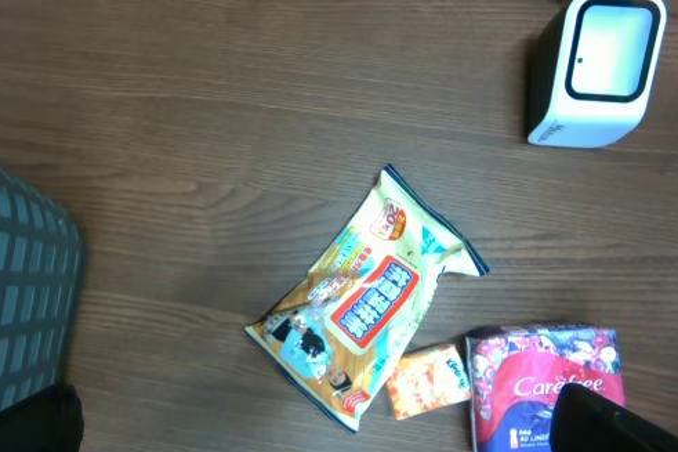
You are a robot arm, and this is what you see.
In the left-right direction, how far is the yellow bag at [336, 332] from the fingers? Right 2.5 cm
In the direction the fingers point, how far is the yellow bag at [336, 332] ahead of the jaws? Around 26.3 cm
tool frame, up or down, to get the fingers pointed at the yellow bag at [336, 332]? Down
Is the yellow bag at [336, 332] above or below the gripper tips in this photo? Above
